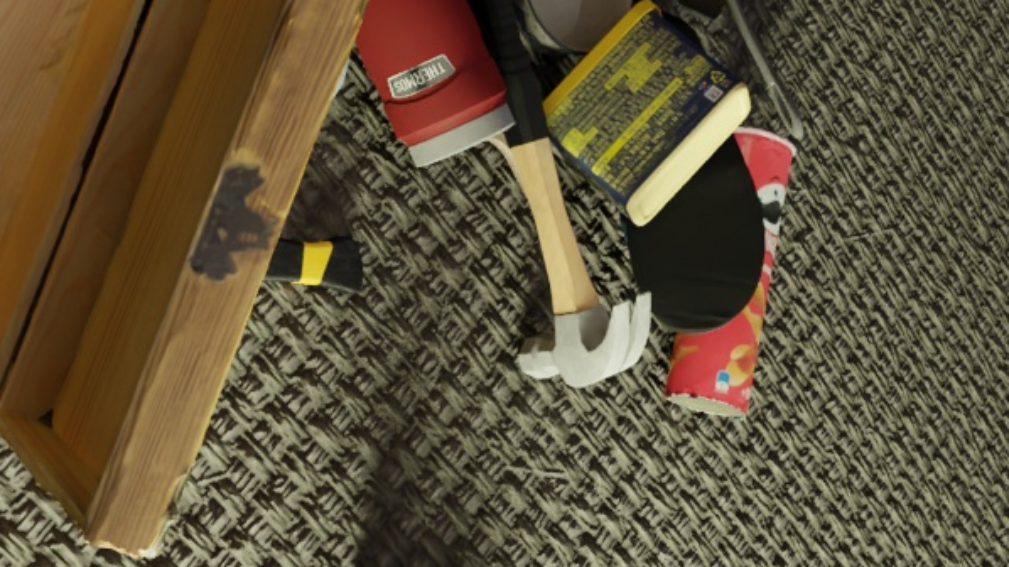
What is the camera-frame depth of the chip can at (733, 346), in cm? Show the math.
Edge pixels: (759, 128), (702, 412)
Physical span across the view ≈ 23.9 cm
Span in pixels = √((759 − 702)² + (412 − 128)²) = 290 px
Focal length ≈ 1550 px
Depth = focal length × physical span ÷ span in pixels = 1550 × 23.9 ÷ 290 = 127.7 cm
